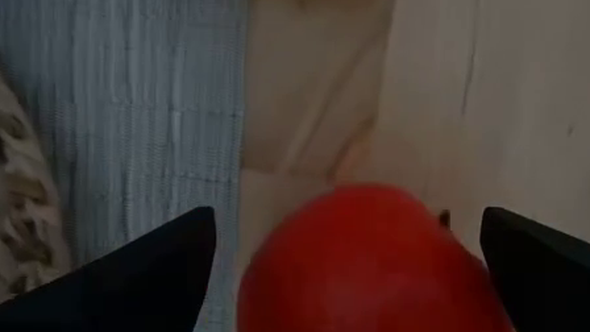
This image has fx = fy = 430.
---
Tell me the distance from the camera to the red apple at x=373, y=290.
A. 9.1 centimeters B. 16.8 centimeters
A.
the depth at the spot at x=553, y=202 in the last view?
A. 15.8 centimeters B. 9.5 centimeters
A.
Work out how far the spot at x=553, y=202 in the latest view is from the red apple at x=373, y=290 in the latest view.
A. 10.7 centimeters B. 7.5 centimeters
A.
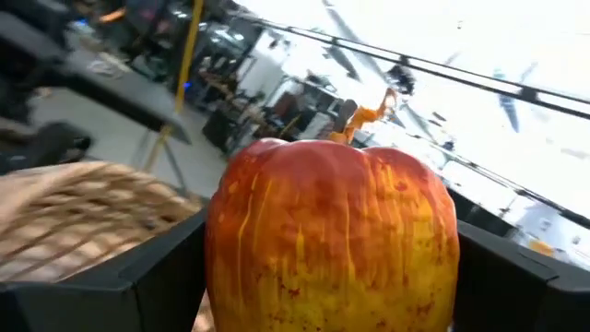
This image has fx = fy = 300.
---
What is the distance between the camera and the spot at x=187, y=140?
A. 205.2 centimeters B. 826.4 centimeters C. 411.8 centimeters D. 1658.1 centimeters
C.
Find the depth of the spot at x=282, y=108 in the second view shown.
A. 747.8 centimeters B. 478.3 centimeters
B.
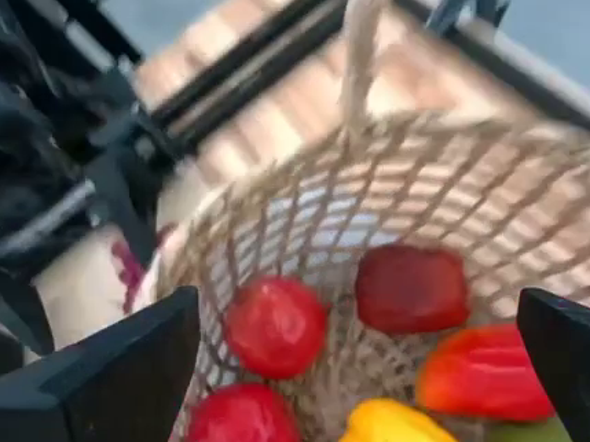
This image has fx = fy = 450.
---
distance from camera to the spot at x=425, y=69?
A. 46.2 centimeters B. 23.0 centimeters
A.
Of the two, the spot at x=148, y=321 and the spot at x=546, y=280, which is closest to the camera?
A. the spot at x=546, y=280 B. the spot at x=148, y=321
B.
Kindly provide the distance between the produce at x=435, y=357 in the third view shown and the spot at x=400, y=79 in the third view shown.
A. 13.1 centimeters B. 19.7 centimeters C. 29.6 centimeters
C.
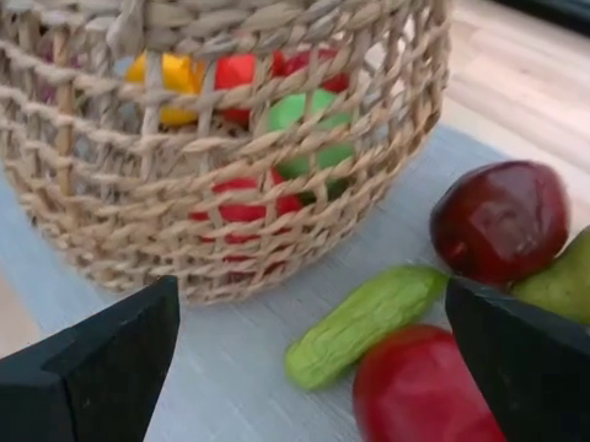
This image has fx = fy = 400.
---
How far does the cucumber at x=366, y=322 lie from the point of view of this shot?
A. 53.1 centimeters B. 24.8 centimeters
B.
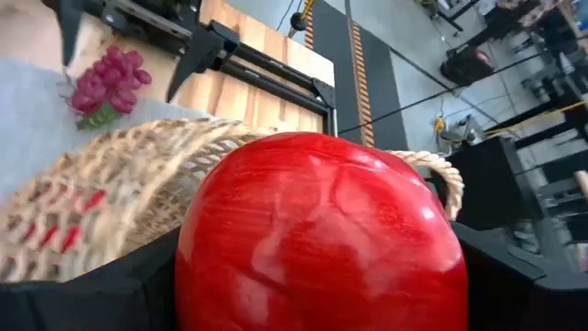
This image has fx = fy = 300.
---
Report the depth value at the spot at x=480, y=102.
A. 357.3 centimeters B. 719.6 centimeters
A.
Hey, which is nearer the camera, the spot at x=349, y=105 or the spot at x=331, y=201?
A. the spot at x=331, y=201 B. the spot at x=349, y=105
A.
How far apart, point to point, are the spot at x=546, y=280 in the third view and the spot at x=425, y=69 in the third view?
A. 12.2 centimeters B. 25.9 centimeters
B.
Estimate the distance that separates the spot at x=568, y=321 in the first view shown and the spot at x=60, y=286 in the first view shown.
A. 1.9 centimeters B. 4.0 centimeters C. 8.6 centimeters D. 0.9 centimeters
C.
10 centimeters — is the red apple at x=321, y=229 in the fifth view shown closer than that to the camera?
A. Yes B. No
A.
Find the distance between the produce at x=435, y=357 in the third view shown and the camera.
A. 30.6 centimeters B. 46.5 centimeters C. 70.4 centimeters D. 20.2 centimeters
A.
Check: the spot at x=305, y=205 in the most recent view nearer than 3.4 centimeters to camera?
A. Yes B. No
B.
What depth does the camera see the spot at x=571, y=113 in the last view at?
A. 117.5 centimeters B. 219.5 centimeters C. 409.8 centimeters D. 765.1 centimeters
B.
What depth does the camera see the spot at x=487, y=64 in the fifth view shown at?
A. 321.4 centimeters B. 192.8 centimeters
A.
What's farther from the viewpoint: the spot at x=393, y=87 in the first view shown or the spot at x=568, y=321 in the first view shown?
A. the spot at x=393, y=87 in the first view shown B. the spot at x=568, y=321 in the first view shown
A.
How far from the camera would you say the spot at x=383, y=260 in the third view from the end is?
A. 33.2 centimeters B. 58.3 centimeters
A.
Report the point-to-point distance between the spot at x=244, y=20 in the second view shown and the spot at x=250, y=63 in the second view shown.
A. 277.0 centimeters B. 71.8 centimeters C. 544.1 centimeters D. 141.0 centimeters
B.
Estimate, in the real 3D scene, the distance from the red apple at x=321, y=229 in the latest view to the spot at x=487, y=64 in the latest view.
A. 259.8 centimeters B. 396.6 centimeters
B.
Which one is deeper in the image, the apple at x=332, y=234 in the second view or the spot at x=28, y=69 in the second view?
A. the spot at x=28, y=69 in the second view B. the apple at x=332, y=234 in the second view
A.
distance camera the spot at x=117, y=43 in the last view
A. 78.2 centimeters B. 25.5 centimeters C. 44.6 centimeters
C.
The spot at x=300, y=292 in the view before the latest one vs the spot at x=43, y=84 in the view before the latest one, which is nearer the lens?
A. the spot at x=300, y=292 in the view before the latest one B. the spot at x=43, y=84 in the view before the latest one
B.
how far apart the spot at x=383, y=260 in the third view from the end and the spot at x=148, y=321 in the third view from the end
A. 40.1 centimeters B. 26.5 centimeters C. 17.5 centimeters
B.
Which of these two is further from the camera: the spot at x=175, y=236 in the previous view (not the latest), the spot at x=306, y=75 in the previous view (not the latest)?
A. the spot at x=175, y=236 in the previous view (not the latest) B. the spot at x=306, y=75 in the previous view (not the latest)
A.
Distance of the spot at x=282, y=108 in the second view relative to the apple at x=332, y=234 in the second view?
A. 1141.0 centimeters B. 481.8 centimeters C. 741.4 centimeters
B.
